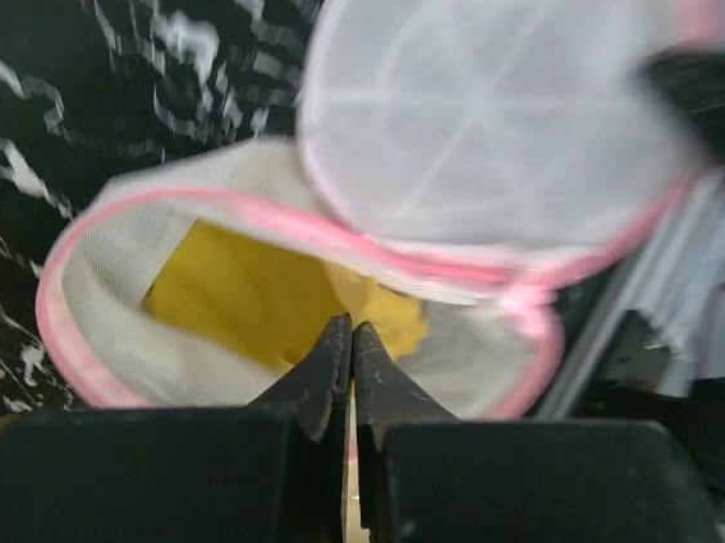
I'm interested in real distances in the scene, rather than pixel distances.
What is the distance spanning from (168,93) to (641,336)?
0.422 metres

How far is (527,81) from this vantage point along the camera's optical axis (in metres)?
0.193

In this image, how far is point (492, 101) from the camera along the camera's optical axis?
201 millimetres

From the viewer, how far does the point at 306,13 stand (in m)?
0.335

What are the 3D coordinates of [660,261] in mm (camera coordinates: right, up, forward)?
(280, 10, 465)

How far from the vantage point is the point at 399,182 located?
0.219 m

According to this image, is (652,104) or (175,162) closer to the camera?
(652,104)

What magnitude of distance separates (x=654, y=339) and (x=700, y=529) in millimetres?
481

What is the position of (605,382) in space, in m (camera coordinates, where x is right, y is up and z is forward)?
(0.205, -0.094, 0.419)

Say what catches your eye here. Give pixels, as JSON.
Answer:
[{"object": "soft beige-tan bra", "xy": [239, 299]}]

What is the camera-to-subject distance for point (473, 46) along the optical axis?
19.7 centimetres

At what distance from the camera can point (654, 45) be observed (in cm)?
17.1

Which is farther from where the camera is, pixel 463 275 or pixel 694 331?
pixel 694 331

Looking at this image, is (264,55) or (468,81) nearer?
(468,81)

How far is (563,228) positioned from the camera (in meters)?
0.200

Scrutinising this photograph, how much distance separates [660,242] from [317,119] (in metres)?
0.390

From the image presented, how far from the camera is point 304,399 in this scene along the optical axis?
0.086 metres

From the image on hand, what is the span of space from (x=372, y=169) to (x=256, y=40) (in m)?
0.163
